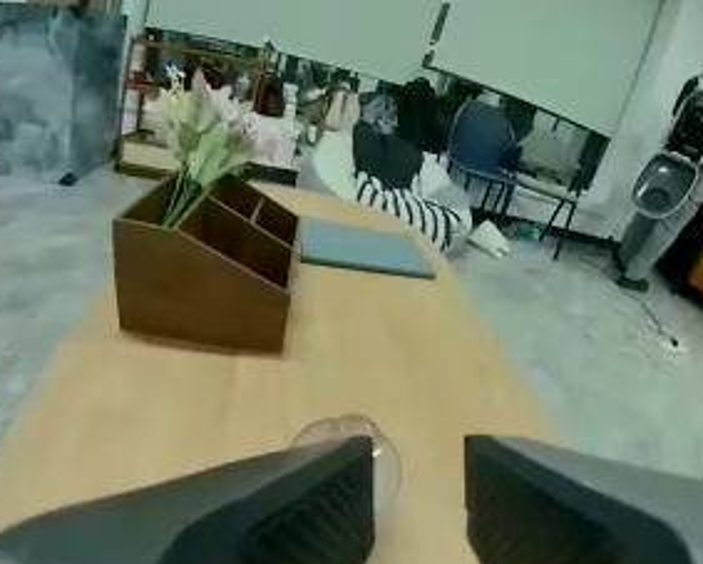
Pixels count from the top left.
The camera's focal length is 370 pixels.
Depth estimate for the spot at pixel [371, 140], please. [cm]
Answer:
About 190.7cm
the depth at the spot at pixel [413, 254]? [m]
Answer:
About 0.621m
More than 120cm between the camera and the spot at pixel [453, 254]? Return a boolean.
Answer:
True
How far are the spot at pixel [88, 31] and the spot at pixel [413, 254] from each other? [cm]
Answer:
About 170.8cm
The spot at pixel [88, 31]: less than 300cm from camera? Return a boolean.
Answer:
True
